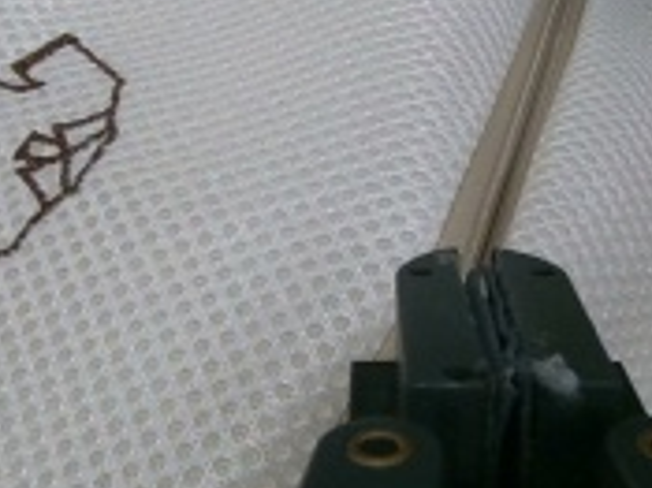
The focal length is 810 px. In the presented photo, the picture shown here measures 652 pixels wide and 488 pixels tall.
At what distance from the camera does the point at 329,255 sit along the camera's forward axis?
16.7cm

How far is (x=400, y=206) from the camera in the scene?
0.173 m

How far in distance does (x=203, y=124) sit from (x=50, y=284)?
4.9cm

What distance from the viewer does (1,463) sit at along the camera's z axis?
0.146 meters

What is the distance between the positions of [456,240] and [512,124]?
0.115 feet

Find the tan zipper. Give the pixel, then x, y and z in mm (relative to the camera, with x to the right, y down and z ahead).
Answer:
[512,132], at (44, -26, 185)

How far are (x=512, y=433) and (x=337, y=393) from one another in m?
0.072

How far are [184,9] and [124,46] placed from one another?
0.059 feet

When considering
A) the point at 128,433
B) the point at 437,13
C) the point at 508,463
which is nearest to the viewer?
the point at 508,463

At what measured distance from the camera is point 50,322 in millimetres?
158

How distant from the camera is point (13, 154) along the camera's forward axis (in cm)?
17.7

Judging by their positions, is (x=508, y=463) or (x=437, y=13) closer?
(x=508, y=463)

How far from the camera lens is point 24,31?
193 millimetres

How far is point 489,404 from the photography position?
7.9 centimetres

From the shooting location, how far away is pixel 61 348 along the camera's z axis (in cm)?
15.5

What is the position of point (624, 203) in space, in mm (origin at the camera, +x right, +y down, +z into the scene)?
(67, -9, 175)

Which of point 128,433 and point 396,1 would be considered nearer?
point 128,433

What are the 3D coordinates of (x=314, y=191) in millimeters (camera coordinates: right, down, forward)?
(-2, -11, 175)
